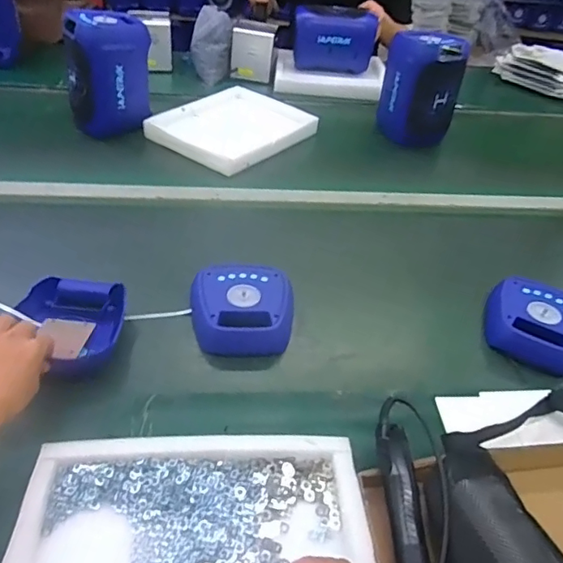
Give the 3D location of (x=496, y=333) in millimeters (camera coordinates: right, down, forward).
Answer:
(339, 81, 812)

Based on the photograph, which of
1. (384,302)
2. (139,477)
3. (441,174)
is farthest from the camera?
(441,174)

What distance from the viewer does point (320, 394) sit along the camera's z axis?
0.708 meters

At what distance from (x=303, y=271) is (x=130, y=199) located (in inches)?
15.49

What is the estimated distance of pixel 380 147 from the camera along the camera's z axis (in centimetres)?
140.1

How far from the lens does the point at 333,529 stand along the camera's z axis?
54.9cm

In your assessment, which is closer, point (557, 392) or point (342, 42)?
point (557, 392)

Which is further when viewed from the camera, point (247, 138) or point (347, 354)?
point (247, 138)

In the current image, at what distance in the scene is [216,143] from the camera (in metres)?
1.170

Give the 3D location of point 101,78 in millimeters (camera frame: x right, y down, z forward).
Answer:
(-399, -451, 1136)

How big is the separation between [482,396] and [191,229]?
63.5 centimetres

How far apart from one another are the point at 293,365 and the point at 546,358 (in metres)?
0.381

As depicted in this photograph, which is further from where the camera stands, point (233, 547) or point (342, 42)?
point (342, 42)

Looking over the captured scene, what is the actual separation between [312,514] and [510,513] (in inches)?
8.61

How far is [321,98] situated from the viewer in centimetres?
152.2

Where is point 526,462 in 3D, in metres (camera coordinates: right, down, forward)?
(0.315, 0.232, 0.658)

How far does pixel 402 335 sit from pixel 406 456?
27.5cm

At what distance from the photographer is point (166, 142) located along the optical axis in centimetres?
120.5

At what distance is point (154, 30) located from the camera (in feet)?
4.781

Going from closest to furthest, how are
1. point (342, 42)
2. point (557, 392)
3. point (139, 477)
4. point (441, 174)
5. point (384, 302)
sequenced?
point (139, 477) < point (557, 392) < point (384, 302) < point (441, 174) < point (342, 42)

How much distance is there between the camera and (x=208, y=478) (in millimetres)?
569

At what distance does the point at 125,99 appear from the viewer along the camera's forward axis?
118.8 centimetres

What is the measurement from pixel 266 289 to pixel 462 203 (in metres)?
0.569
